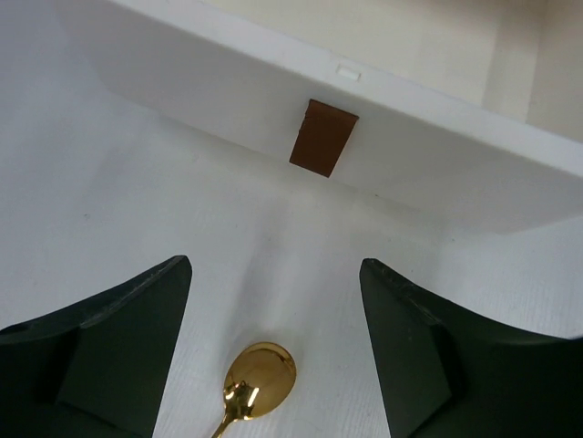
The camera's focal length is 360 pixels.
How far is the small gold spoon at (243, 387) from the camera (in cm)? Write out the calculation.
Actual size ~ 3.5 cm
Edge pixels: (228, 372), (268, 412)
Size in pixels = sqrt((268 - 228)**2 + (412 - 372)**2) = 57 px
Distance from the camera = focal length * actual size / size in pixels = 360 * 3.5 / 57 = 22.1 cm
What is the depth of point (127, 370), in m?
0.10
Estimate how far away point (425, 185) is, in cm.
17.1
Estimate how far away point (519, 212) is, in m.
0.17
